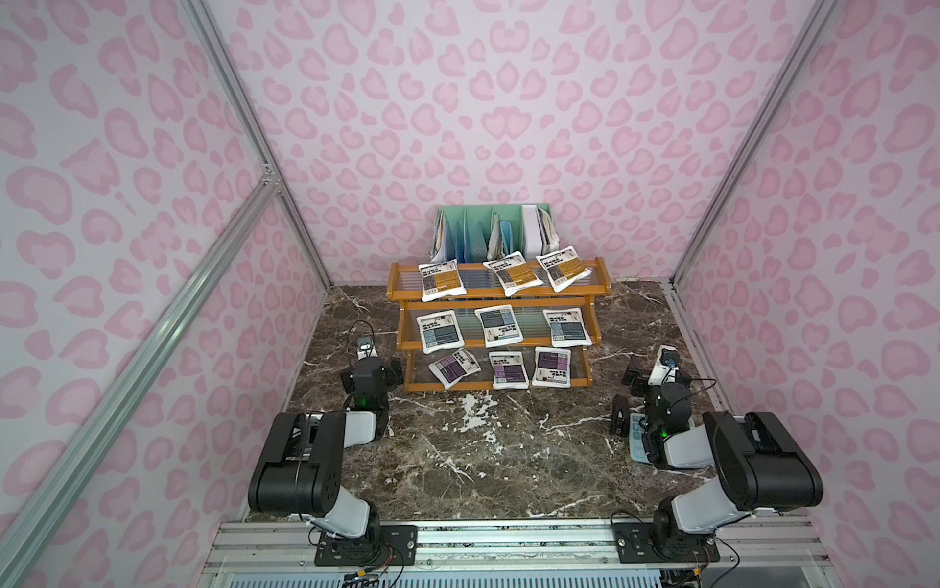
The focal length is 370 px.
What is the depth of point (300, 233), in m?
1.083
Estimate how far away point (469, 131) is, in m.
0.910
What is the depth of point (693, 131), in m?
0.906
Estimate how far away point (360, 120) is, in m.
0.882
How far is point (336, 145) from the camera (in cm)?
92.5
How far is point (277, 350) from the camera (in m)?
1.005
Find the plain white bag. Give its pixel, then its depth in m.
(450, 369), 0.984 m
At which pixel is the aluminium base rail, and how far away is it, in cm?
(270, 546), 76.4 cm
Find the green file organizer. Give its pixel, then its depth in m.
(469, 233), 1.124 m
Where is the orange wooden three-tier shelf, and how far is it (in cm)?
(509, 324), 91.3 cm
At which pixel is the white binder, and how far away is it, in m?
(532, 241), 0.964 m
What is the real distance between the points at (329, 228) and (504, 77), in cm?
64.8
